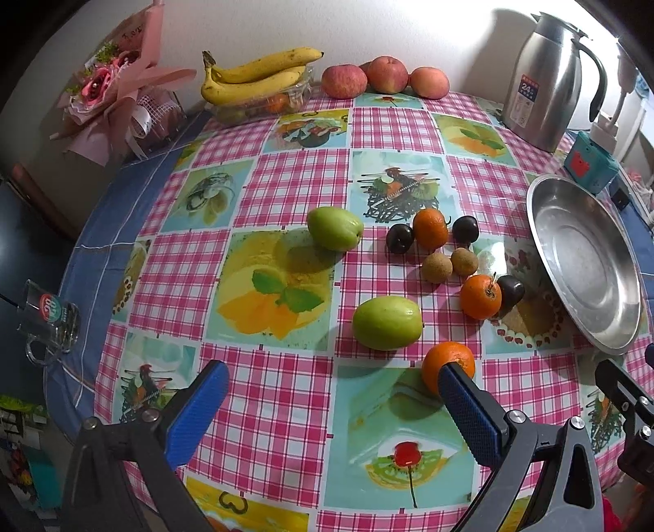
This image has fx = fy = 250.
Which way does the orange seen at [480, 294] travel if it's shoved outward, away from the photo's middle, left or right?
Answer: right
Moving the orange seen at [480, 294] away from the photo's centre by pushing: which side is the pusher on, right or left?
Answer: left
